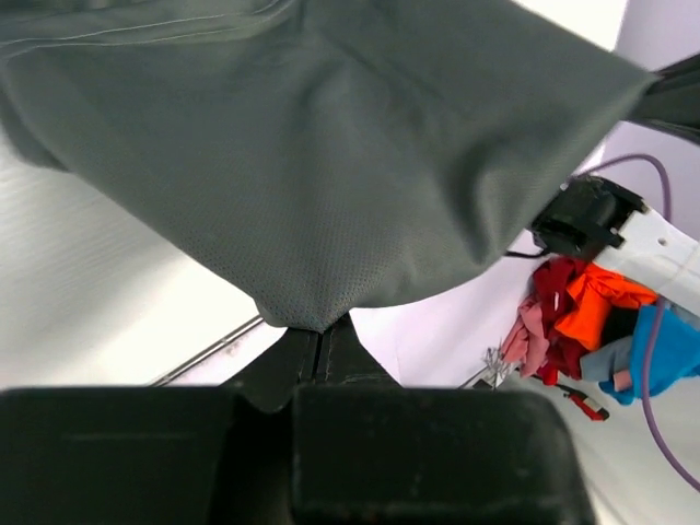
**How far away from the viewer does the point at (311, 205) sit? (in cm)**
15.2 cm or so.

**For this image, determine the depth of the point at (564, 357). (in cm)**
83.6 cm.

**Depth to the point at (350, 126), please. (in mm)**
Around 192 mm.

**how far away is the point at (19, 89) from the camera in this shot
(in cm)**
That's 17.6 cm.

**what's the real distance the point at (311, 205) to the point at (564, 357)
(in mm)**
About 842 mm apart.

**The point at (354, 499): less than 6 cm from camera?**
yes

